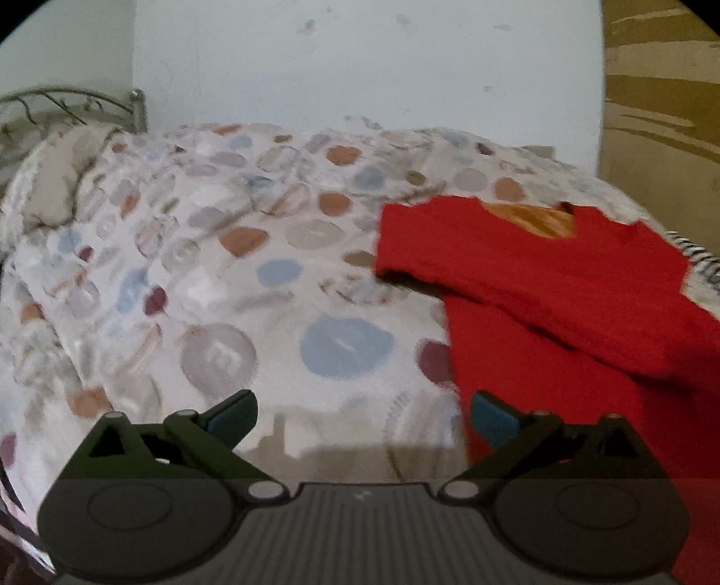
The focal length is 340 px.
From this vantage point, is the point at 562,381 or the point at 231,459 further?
the point at 562,381

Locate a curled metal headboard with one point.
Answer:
(68,105)

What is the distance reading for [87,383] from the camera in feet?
0.800

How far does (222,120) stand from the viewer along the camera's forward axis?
1300mm

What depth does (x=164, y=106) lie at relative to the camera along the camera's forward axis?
124.1 centimetres

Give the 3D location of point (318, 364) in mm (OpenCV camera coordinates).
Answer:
(-33, 39, 241)

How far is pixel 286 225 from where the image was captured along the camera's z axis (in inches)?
16.69

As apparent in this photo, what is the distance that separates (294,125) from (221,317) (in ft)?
4.424

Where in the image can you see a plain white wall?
(360, 67)

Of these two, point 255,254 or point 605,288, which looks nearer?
point 605,288

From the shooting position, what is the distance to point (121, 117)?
1124 mm

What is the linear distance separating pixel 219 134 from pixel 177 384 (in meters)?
0.608

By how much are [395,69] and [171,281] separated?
1.335 meters

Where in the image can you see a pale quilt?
(216, 270)

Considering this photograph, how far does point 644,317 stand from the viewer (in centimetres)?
24.2

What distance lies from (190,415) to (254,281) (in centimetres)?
26.4

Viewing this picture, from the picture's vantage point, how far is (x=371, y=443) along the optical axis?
0.181 m

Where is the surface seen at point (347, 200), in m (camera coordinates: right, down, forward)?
(-0.025, -0.168, 0.483)

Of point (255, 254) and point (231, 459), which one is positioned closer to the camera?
point (231, 459)

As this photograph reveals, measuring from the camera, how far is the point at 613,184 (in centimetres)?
112.7
